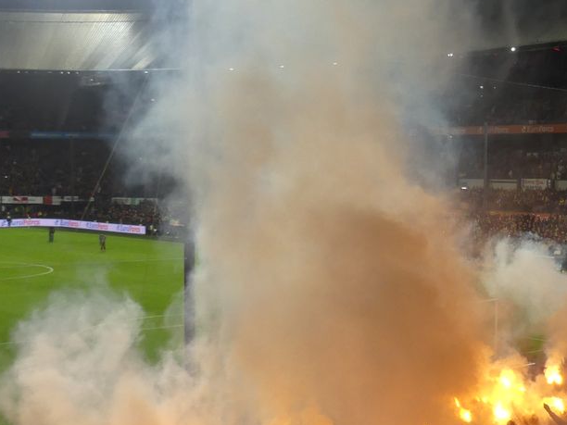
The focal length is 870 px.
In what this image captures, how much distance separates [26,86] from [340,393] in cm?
4872

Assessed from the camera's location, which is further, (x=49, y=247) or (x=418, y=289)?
(x=49, y=247)

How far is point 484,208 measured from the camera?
33.0 m

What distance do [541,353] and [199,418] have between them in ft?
31.6

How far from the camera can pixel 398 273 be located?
8.52 m

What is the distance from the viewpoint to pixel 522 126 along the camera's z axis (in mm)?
36877

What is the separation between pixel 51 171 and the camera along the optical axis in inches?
2164

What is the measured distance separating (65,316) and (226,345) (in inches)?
398

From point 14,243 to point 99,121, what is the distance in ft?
57.3

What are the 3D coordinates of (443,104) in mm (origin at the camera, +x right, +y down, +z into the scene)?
(5009, -3393, 27249)

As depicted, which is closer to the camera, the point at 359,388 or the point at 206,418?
the point at 359,388

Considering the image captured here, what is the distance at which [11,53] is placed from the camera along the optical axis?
159 feet

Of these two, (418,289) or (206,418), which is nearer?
(418,289)

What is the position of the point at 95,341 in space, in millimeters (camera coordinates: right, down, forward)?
(-3108, 2151, 14720)

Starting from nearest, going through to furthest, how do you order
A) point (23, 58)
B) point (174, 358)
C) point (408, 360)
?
point (408, 360) → point (174, 358) → point (23, 58)

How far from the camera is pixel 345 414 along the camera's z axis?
342 inches

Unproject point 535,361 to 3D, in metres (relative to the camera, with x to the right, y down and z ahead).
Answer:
(4.81, 2.84, 16.18)

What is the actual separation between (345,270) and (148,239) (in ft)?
112

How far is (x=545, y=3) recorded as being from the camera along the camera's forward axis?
32304 millimetres

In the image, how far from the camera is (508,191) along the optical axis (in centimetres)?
3630

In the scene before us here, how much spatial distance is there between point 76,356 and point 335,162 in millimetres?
6210

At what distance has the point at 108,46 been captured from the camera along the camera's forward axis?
136 feet

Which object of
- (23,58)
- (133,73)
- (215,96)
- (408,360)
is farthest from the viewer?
(23,58)
